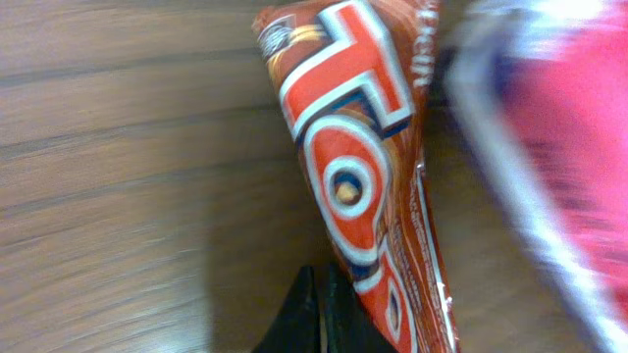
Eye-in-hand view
What's the depth of point (429, 170) in this frame? Tell me briefly.
The distance from the camera to point (429, 170) is 4.0 inches.

Kindly provide the distance between point (127, 178) and point (496, 114). Tell me briefly.
A straight line from point (127, 178) to point (496, 114) would be 3.9 inches long.

What is the direct line distance between point (429, 170) and point (501, 63)? Tell me briefly.
A straight line from point (429, 170) to point (501, 63) would be 1.7 inches long.

Point (479, 261) to point (221, 228), how far? Tell me briefly.
The estimated distance from point (221, 228) to point (479, 261) is 3.2 inches.

Which one is closer up, point (501, 63) or point (479, 261)? Tell me briefly.
The nearer to the camera, of point (501, 63) and point (479, 261), is point (501, 63).

please estimate depth for point (221, 228)
Tell me briefly.
In this image, the depth of point (221, 228) is roughly 3.8 inches.

Point (127, 178) or point (496, 114), which one's closer? Tell me briefly.
Between point (496, 114) and point (127, 178), the one that comes first in depth is point (496, 114).

Distance of point (391, 296) from the lens? Tell me briefly.
The camera is separated from point (391, 296) by 3.2 inches.

